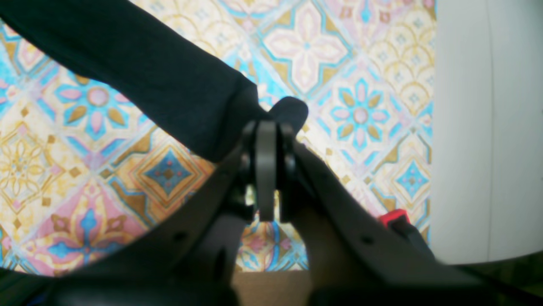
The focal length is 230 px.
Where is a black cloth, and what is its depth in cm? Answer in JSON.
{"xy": [99, 35], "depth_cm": 19.7}
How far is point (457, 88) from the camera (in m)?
0.261
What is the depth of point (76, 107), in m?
0.200
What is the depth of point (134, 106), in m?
0.208
